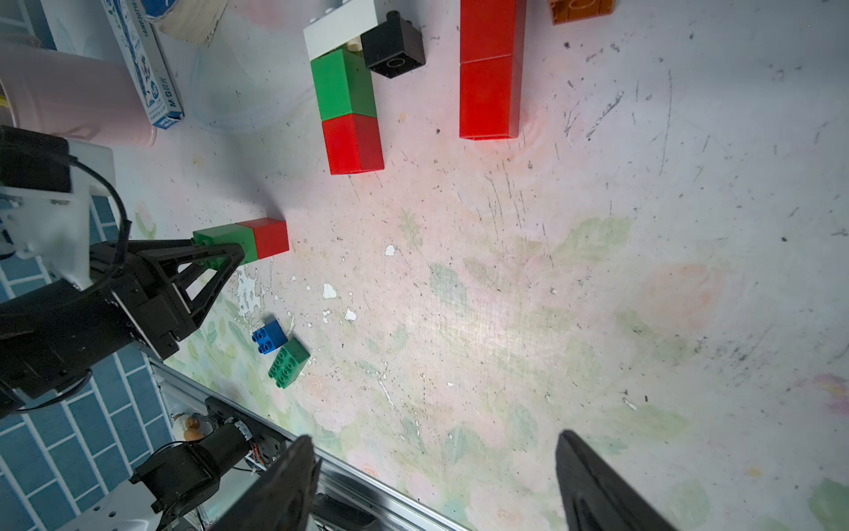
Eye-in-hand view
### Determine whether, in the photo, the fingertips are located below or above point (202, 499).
above

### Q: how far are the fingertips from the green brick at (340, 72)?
9 in

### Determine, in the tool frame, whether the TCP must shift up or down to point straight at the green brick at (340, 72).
up

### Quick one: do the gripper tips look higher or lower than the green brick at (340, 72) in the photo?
lower

